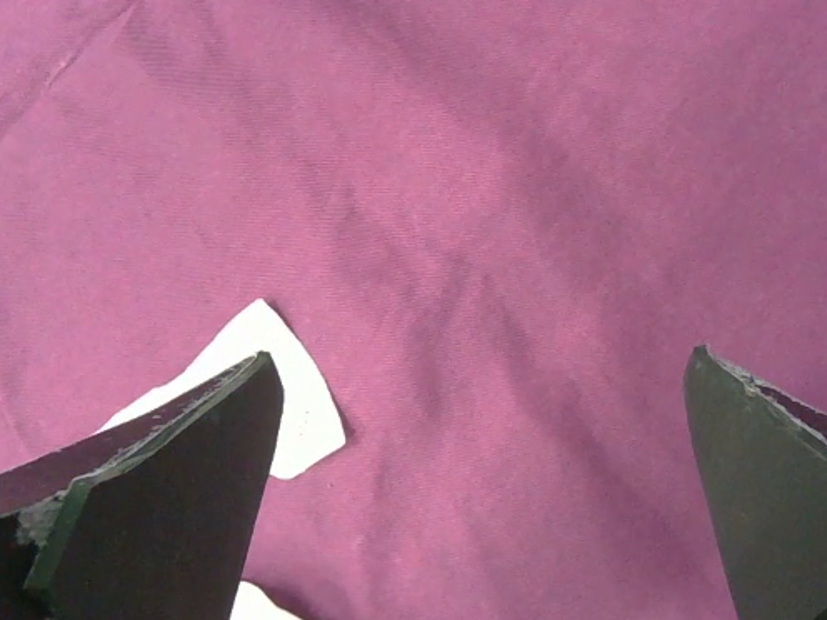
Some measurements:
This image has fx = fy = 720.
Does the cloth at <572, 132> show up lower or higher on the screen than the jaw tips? higher
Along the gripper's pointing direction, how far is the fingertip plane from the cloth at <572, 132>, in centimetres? around 10.8 centimetres
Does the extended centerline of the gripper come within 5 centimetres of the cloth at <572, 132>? yes
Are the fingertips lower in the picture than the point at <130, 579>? no
